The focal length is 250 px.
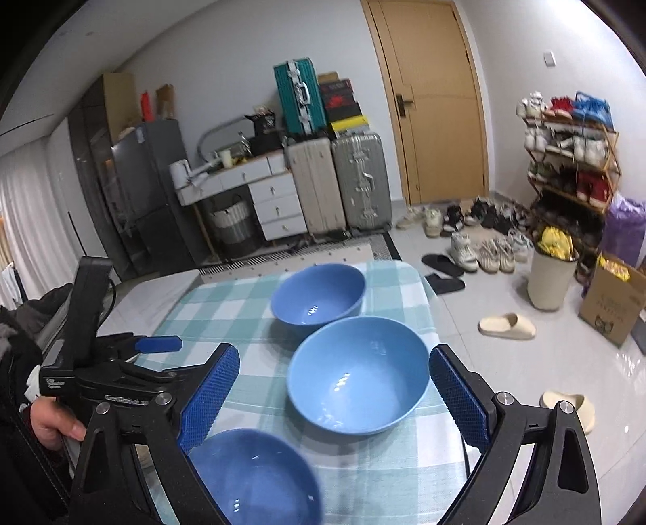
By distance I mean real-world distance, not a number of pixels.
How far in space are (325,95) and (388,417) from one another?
1.843 meters

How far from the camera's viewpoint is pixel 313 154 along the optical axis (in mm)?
1494

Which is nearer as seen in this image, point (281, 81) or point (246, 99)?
point (281, 81)

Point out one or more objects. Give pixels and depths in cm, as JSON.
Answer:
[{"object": "checked tablecloth", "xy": [375, 464], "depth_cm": 23.3}]

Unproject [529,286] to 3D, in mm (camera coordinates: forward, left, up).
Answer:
(883, -886, -32)

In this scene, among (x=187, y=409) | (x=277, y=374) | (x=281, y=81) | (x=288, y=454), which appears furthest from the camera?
(x=281, y=81)

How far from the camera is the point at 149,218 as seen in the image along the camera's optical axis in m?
1.698

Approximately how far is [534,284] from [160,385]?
1.215 m

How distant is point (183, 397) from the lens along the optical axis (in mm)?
71

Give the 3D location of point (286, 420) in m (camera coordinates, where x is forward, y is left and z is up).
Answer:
(0.306, 0.069, -0.198)

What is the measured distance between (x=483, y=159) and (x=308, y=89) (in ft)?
5.427

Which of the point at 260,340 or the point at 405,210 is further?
the point at 405,210

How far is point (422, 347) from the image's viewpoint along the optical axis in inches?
10.75

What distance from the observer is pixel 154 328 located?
28.06 inches

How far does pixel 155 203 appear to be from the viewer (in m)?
1.623

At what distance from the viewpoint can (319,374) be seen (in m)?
0.319

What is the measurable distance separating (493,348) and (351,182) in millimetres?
1318

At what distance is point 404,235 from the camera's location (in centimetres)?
166.7
